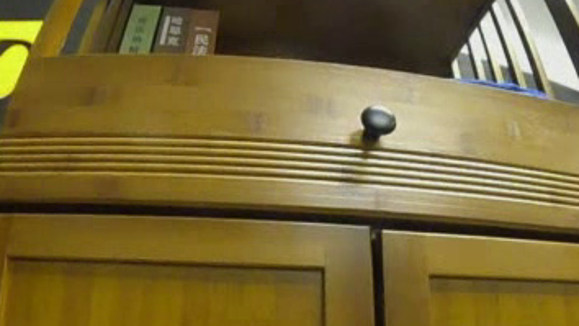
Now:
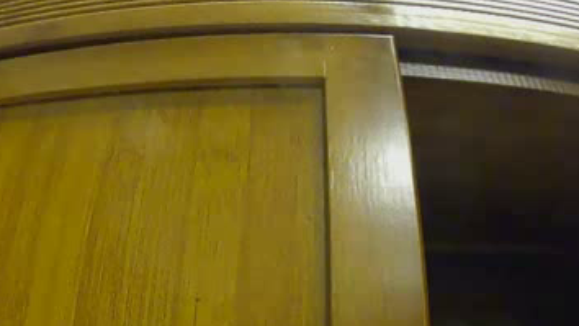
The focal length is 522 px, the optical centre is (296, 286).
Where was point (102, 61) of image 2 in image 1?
[166, 232]
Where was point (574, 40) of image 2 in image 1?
[502, 211]
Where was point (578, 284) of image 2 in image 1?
hidden
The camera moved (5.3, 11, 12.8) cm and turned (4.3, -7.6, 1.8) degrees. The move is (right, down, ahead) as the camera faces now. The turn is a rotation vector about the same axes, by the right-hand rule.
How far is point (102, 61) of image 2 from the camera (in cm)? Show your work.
In image 1: (166, 232)
Lens distortion: too large to triangulate
Depth by eye: about 22.0 cm
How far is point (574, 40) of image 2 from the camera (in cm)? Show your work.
In image 1: (502, 211)
Lens distortion: too large to triangulate
Depth by eye: about 23.0 cm
